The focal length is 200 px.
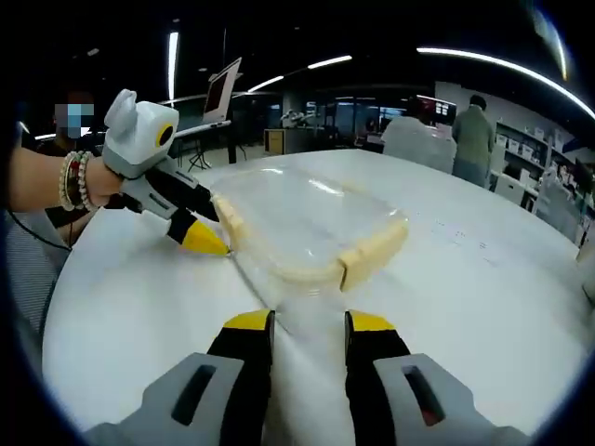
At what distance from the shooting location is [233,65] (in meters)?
0.495

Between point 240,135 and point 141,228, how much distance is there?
5670mm

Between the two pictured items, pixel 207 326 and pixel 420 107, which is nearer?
pixel 207 326

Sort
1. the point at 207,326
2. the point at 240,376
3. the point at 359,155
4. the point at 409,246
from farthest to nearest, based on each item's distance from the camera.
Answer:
the point at 359,155 > the point at 409,246 > the point at 207,326 > the point at 240,376

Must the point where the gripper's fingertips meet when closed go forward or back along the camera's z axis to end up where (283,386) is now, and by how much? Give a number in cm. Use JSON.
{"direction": "back", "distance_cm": 3.8}

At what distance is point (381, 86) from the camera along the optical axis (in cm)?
383.8

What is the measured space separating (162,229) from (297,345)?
261 millimetres

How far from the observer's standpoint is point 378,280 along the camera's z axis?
171mm

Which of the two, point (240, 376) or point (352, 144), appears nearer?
point (240, 376)

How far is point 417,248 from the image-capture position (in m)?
0.213

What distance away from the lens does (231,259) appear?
195mm

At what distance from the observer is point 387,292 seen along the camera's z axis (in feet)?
0.517

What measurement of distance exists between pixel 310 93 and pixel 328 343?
5.858 meters

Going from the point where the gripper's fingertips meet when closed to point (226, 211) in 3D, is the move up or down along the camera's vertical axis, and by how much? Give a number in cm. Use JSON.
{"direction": "up", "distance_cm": 6.7}

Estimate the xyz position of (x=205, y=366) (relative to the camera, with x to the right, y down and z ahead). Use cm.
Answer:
(-3.6, 5.1, 5.1)

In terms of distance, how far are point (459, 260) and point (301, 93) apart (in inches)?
231.85

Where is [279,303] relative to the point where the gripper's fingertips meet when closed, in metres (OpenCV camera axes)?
(-0.031, 0.004, 0.014)

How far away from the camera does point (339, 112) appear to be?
450.0 centimetres

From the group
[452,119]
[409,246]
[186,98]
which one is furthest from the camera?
[186,98]

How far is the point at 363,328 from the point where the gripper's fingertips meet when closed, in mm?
44

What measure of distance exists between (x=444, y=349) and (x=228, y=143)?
90.6 cm

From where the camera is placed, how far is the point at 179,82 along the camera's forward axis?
357.6cm

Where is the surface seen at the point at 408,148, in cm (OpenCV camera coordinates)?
(66.8, -50.2, 107.5)

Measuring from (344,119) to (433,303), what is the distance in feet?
17.312

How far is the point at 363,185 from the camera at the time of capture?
1.379 ft

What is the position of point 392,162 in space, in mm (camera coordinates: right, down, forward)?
(370, -269, 743)

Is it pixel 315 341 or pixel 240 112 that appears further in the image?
pixel 240 112
